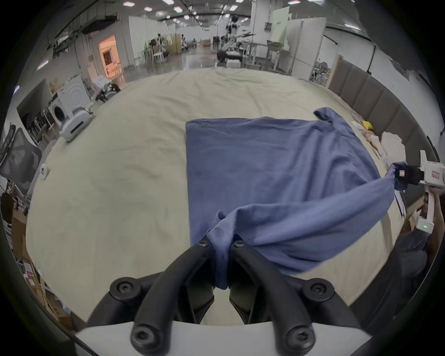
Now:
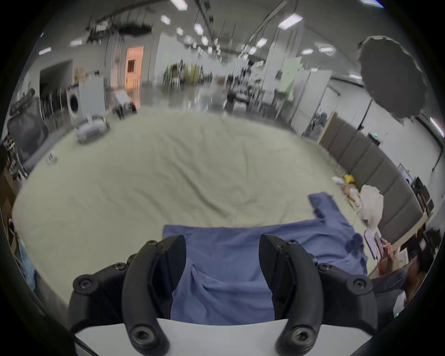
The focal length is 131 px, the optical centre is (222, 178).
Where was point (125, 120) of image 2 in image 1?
[108, 100]
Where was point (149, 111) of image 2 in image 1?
[133, 84]
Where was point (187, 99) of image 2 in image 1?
[175, 69]
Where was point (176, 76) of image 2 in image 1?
[157, 50]
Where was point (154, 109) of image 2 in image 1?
[138, 81]
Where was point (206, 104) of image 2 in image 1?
[197, 67]
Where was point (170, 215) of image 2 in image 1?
[171, 186]
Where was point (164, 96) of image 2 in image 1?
[150, 72]
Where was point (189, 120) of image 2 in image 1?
[180, 78]
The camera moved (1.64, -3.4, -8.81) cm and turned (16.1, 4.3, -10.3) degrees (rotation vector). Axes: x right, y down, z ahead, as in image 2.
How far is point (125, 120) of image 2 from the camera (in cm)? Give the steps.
In image 1: (108, 100)
Lens distortion: too large to triangulate
Depth ~ 60.4 cm
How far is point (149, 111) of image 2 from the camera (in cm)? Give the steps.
In image 1: (133, 84)
Lens distortion: too large to triangulate
Depth ~ 75.6 cm
